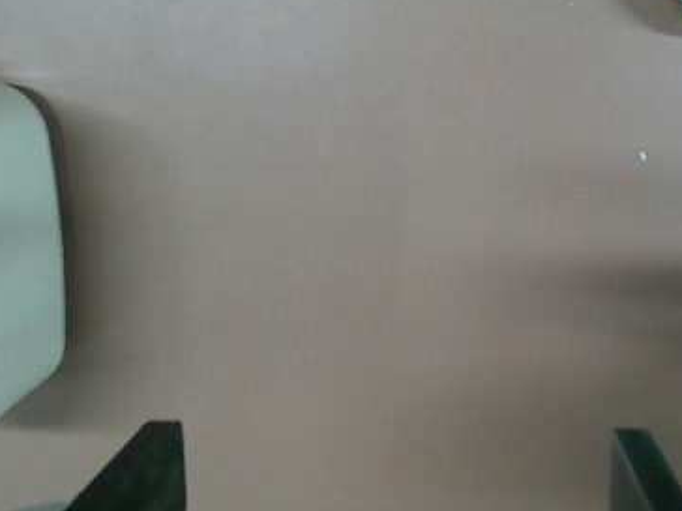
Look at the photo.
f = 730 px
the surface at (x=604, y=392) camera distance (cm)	60.7
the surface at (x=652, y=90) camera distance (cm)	54.1
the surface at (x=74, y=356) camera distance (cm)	65.7
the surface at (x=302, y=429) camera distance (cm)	64.8
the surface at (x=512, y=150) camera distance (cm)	56.7
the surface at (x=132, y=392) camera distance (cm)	65.8
